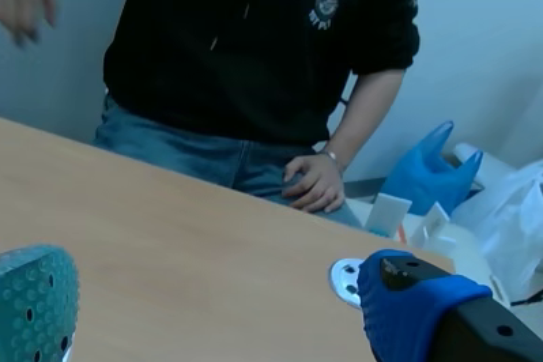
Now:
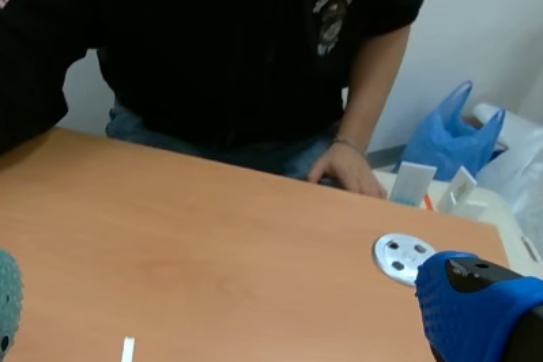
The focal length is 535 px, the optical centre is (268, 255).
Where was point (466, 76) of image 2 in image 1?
[449, 117]
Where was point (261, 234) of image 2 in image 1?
[222, 249]
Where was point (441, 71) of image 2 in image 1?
[425, 109]
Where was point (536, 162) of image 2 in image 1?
[510, 204]
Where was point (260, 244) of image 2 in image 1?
[220, 258]
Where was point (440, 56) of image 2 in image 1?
[425, 95]
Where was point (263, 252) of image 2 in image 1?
[221, 266]
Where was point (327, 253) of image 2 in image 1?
[284, 272]
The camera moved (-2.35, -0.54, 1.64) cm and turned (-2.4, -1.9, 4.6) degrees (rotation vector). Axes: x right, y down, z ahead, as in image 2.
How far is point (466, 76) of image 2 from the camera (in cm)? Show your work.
Match in image 1: (449, 117)
Lens distortion: small
With the camera's turn undone = (449, 117) rotated by (2.4, 1.9, -4.6) degrees = (458, 76)
Shift in x = 458 - 466 = -8 px, too small to triangulate
Depth ≈ 195.6 cm
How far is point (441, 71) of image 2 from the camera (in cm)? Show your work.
Match in image 1: (425, 109)
Lens distortion: small
With the camera's turn undone = (425, 109) rotated by (2.4, 1.9, -4.6) degrees = (433, 70)
Shift in x = 433 - 441 = -8 px, too small to triangulate
Depth ≈ 188.6 cm
